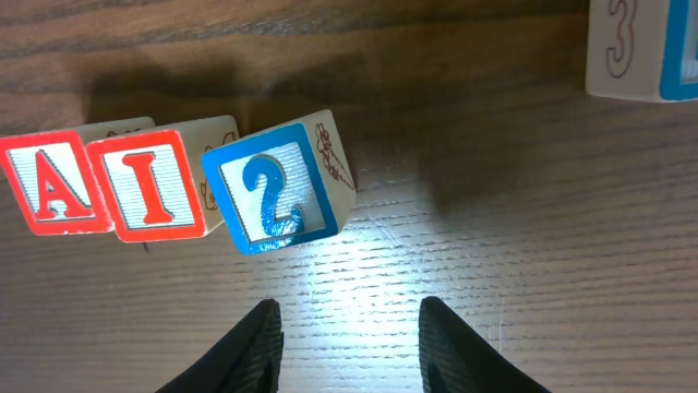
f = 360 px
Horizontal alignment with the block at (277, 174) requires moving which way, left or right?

left

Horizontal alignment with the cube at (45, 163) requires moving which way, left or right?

left

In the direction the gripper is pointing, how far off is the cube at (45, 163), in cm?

1.9 cm

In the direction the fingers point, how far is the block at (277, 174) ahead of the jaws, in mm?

8 mm

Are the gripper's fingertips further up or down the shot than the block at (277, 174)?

down

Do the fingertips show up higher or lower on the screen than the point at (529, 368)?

higher

